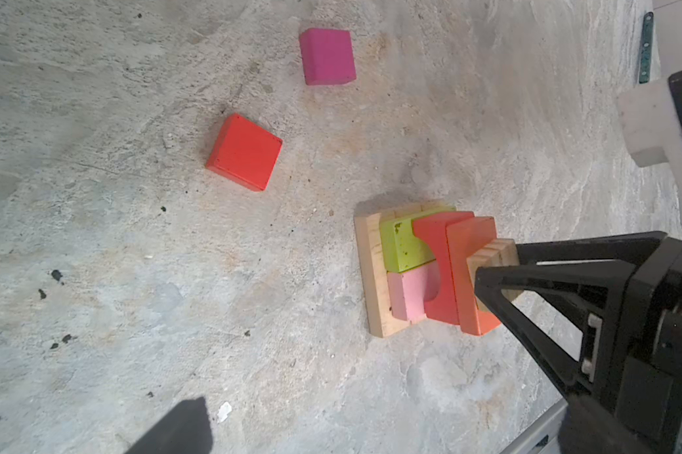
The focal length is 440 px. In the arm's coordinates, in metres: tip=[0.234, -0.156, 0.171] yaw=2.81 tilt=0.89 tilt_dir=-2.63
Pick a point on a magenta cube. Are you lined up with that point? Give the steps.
Magenta cube: pixel (327, 56)
Going straight down, the gripper lands at: (171, 321)
Offset right in the image ≈ 0.074 m
Offset up in the image ≈ 0.143 m
Image right, in the arm's axes = (cos(yaw), sin(yaw)) = (cos(2.81), sin(2.81)) = (-0.946, 0.326)
Image up, in the arm's axes = (-sin(yaw), cos(yaw)) = (-0.326, -0.946)
Move = offset right * image right + offset up * image up = 0.074 * (-0.946, 0.326) + 0.143 * (-0.326, -0.946) = (-0.117, -0.111) m
Goal = tip + move = (0.234, -0.156) + (-0.117, -0.111) = (0.117, -0.267) m
Length of the move = sqrt((-0.117)^2 + (-0.111)^2) = 0.161 m
Lined up (within 0.02 m)? 0.161 >= 0.02, so no
